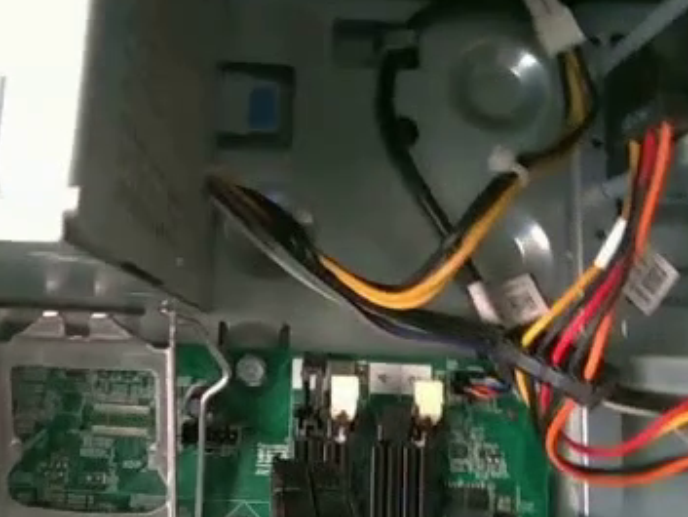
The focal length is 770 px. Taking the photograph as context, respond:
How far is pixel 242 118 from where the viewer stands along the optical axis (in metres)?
0.222

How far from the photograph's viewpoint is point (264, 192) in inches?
8.72

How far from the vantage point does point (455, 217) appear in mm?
225

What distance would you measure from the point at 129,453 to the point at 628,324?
5.48 inches

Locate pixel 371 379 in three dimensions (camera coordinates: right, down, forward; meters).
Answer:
(0.007, 0.032, 0.209)

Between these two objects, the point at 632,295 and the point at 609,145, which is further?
the point at 609,145

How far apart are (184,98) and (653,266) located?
0.117 meters

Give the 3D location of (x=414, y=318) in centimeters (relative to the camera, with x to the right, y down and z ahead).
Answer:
(1.8, 1.5, 20.3)

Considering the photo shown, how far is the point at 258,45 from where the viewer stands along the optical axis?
225 millimetres

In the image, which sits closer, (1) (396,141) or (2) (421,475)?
(2) (421,475)

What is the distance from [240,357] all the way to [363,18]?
0.106 meters

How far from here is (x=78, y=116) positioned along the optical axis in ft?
0.229

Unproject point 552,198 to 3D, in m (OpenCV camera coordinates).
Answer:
(0.059, -0.018, 0.227)

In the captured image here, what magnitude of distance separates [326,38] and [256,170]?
0.150ft

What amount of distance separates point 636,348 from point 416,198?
0.072 m

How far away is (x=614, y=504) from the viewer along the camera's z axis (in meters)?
0.216

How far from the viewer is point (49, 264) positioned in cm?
9.0

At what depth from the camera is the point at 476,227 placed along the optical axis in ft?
0.535

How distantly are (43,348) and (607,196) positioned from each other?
0.158 meters

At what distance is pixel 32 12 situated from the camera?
7.0 cm

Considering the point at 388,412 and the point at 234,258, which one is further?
the point at 234,258
